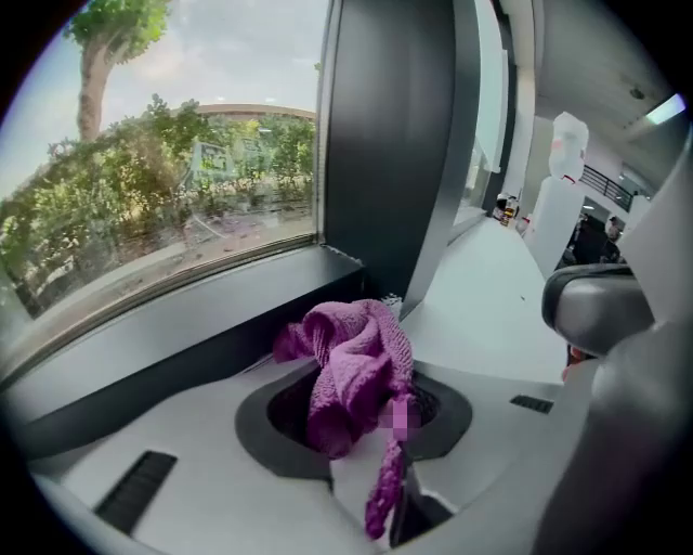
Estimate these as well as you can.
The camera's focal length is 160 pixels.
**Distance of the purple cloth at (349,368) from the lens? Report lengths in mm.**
71 millimeters

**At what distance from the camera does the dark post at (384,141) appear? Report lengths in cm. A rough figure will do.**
9 centimeters

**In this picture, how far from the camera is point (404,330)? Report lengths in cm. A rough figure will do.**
16 centimeters

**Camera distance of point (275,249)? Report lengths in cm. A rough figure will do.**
17 centimeters

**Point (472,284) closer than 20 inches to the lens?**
Yes

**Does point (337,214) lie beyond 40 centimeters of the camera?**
No

